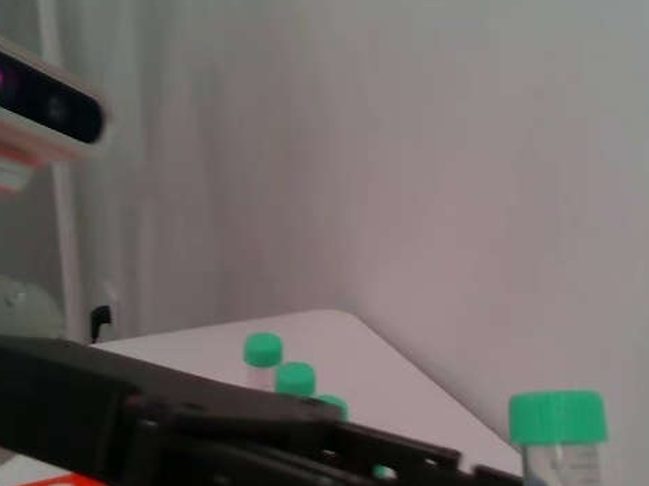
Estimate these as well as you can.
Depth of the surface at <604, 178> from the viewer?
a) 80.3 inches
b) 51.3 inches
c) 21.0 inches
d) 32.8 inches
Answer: c
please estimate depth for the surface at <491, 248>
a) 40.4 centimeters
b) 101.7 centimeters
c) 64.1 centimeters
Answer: c
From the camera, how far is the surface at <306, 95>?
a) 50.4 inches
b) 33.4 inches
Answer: b
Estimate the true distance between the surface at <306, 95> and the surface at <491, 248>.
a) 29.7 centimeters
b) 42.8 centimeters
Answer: a
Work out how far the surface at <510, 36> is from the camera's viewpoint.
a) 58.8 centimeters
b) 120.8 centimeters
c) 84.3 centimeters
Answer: a
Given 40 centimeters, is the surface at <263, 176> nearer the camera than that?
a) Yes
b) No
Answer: b
